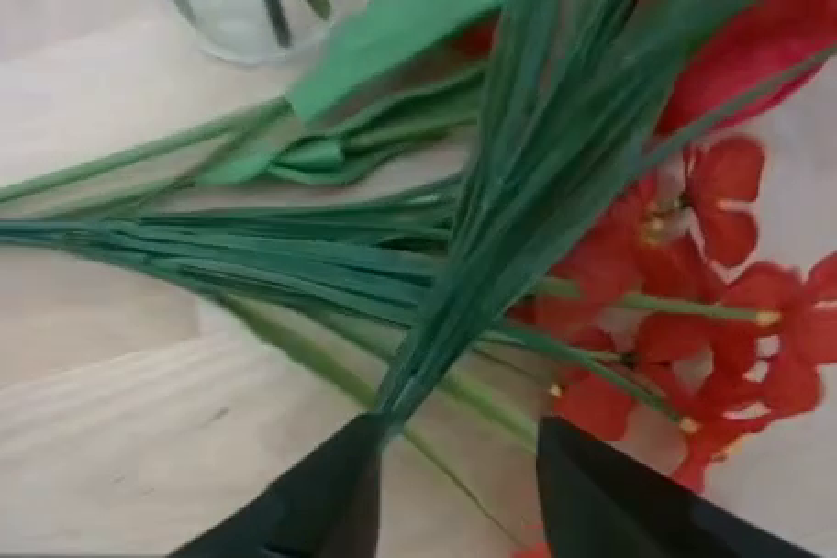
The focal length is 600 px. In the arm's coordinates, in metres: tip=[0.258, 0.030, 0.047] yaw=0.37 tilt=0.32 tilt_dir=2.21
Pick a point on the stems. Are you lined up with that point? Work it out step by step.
Stems: pixel (276, 248)
Going straight down, the gripper lands at: (459, 390)
Error right in the picture ≈ -0.052 m
Error up in the picture ≈ 0.040 m
Picture right, in the arm's axes = (cos(yaw), sin(yaw)) = (cos(0.37), sin(0.37)) = (0.932, 0.362)
Picture up, in the arm's axes = (-sin(yaw), cos(yaw)) = (-0.362, 0.932)
Move = error right · picture right + error up · picture up = -0.052 · (0.932, 0.362) + 0.040 · (-0.362, 0.932) = (-0.063, 0.018) m
Goal = tip + move = (0.258, 0.030) + (-0.063, 0.018) = (0.195, 0.048) m
Length of the move = √((-0.063)² + 0.018²) = 0.066 m
Lined up (within 0.02 m)? 0.066 ≥ 0.02, so no
